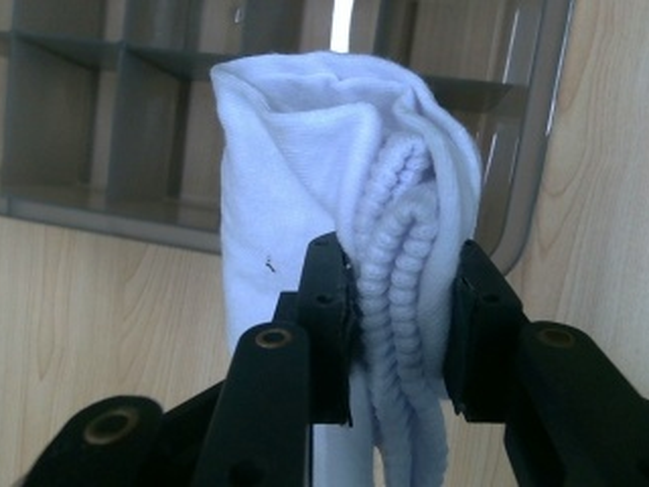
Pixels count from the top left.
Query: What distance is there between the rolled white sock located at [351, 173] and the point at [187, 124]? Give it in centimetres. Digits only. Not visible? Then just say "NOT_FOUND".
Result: 18.6
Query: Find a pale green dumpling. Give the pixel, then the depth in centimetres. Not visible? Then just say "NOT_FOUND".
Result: NOT_FOUND
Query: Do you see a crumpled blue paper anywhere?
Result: No
